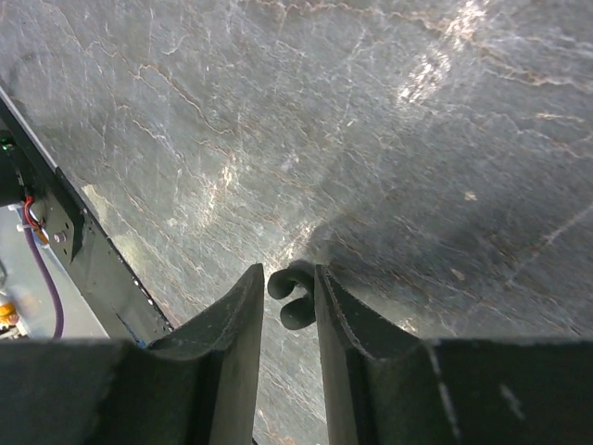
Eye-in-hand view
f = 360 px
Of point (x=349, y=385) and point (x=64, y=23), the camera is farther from point (x=64, y=23).
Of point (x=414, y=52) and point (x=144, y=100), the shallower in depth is point (x=414, y=52).
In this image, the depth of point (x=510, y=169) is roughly 0.097 m.
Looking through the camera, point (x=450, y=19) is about 0.094 m away.
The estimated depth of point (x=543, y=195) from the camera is 0.094 m.
